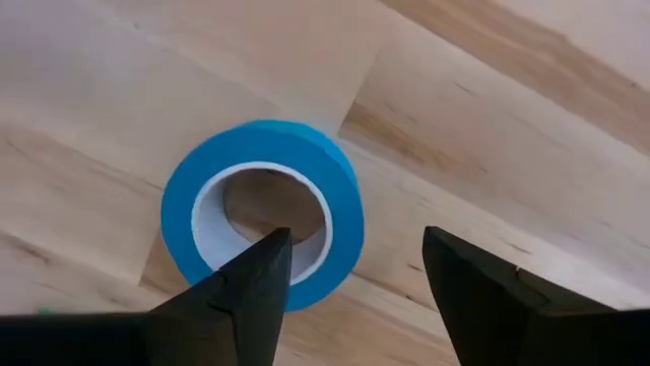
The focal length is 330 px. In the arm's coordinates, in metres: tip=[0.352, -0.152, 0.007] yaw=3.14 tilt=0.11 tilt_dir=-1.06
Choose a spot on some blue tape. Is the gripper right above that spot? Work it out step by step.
Blue tape: pixel (262, 207)
Going straight down, the gripper lands at: (362, 237)
Gap right in the image ~ -0.038 m
Gap up in the image ~ 0.005 m
Image right, in the arm's axes = (cos(yaw), sin(yaw)) = (cos(3.14), sin(3.14)) = (-1.000, 0.002)
Image up, in the arm's axes = (-sin(yaw), cos(yaw)) = (-0.002, -1.000)
Move = gap right * image right + gap up * image up = -0.038 * (-1.000, 0.002) + 0.005 * (-0.002, -1.000) = (0.038, -0.005) m
Goal = tip + move = (0.352, -0.152) + (0.038, -0.005) = (0.390, -0.157) m
Distance to move = sqrt(0.038**2 + (-0.005)**2) = 0.038 m
Lined up (within 0.02 m)? 0.038 >= 0.02, so no
